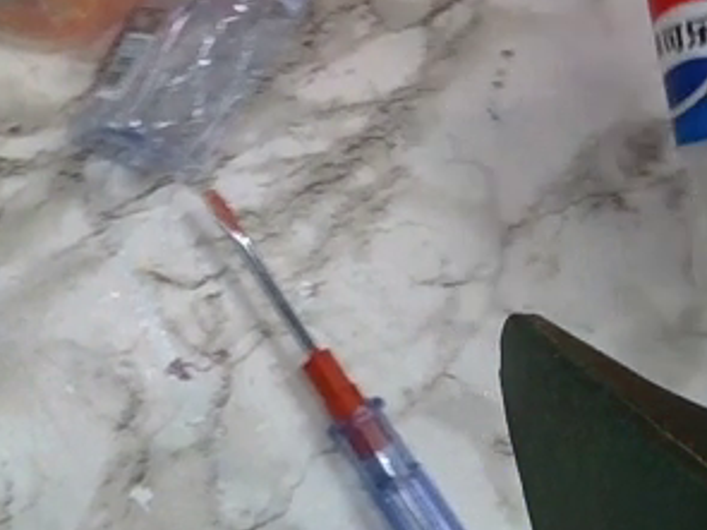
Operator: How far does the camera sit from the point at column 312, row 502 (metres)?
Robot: approximately 0.346 metres
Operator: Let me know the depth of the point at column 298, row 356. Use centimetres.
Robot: approximately 36.1 centimetres
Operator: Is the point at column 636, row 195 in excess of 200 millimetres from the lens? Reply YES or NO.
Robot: YES
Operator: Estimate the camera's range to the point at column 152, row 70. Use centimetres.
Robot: approximately 33.0 centimetres
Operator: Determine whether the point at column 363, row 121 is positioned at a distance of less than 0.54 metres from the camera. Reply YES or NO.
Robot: YES
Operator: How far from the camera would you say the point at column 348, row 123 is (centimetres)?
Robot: approximately 40.3 centimetres
